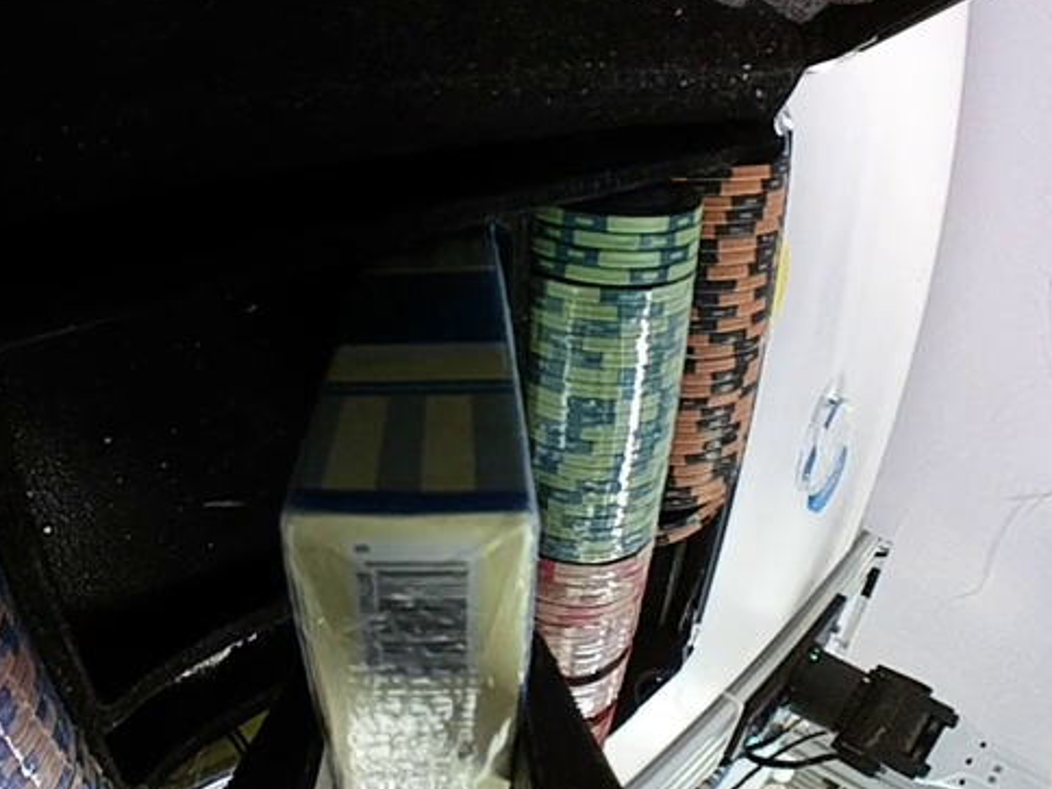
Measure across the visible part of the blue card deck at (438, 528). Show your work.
Actual size ≈ 2.0 cm
Edge pixels: (281, 528), (537, 528)
Size in pixels = 537 − 281 = 256 px
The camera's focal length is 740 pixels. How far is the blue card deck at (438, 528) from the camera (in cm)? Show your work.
Distance from the camera = focal length × actual size ÷ size in pixels = 740 × 2.0 ÷ 256 = 5.8 cm
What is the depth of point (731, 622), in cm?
39.8
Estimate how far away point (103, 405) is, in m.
0.11
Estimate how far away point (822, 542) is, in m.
0.50
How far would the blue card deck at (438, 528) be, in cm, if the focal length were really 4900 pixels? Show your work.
Distance from the camera = focal length × actual size ÷ size in pixels = 4900 × 2.0 ÷ 256 = 38.3 cm
